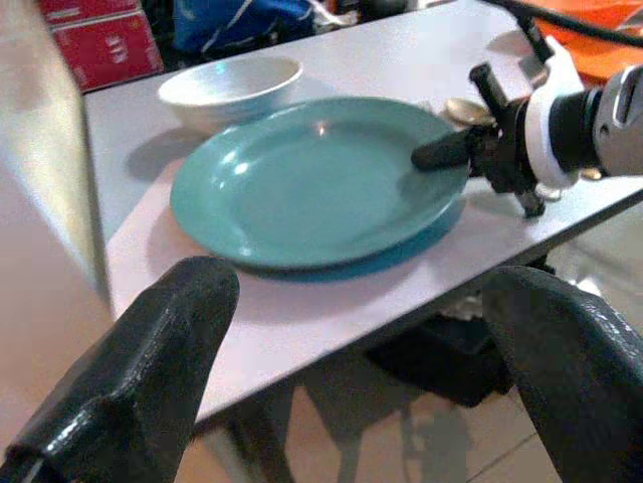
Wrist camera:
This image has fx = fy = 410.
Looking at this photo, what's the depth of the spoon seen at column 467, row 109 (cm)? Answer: 43.6 cm
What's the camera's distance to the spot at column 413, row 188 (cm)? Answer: 32.3 cm
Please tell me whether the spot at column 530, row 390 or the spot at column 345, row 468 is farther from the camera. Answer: the spot at column 345, row 468
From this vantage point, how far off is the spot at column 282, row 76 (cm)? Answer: 46.0 cm
